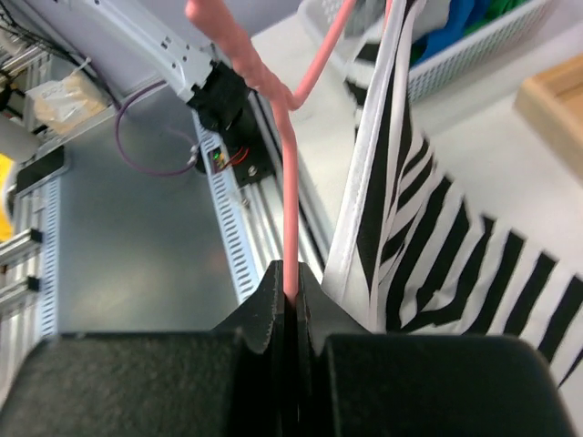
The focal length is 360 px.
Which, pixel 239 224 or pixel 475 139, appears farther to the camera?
pixel 239 224

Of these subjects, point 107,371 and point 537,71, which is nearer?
point 107,371

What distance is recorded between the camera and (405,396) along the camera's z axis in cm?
3.0

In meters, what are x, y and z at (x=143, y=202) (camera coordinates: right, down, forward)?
(-0.283, -0.037, 0.663)

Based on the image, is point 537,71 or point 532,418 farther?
point 537,71

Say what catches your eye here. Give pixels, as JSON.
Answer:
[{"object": "hanger", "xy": [290, 183]}]

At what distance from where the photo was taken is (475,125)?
1.677ft

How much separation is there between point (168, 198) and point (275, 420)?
0.625 metres

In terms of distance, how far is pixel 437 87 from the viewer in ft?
1.754

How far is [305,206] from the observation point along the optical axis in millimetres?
549

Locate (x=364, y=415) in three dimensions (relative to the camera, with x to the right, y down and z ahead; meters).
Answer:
(0.006, 0.016, 0.029)

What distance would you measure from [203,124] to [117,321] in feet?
1.136

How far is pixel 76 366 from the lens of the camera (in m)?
0.032

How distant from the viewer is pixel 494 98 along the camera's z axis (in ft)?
1.701

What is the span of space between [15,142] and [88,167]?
0.233m

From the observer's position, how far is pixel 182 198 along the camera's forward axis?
635 mm

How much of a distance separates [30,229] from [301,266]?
2.549 ft

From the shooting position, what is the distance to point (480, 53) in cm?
49.2
